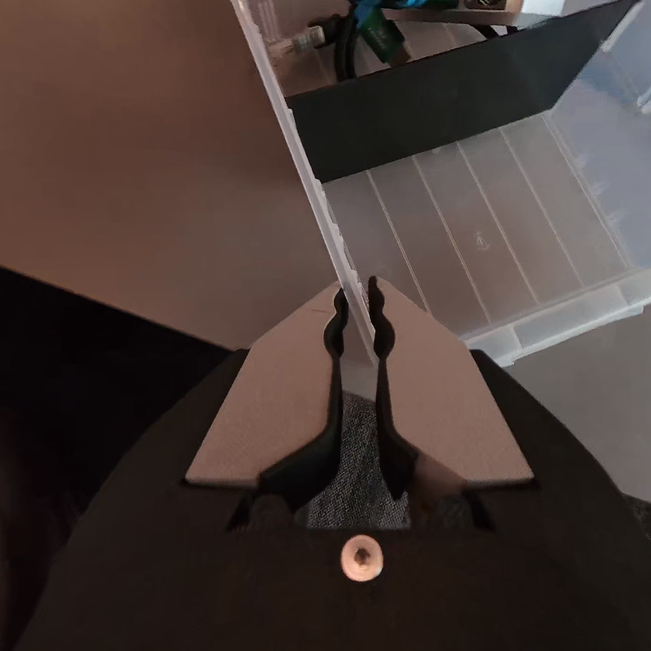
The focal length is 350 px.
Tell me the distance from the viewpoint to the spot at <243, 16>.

6 inches.

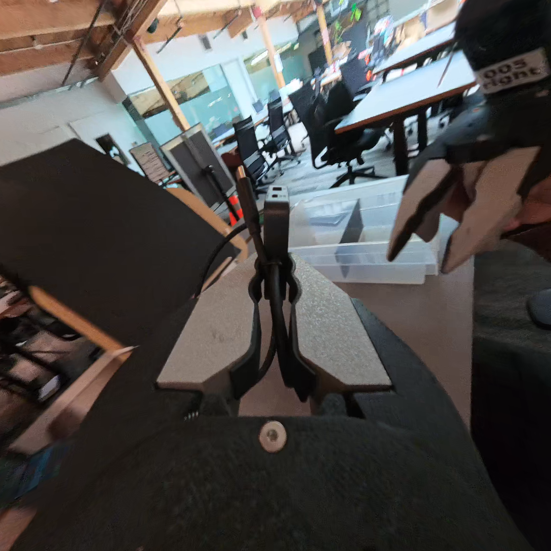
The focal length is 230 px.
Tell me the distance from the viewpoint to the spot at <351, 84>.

105 inches.

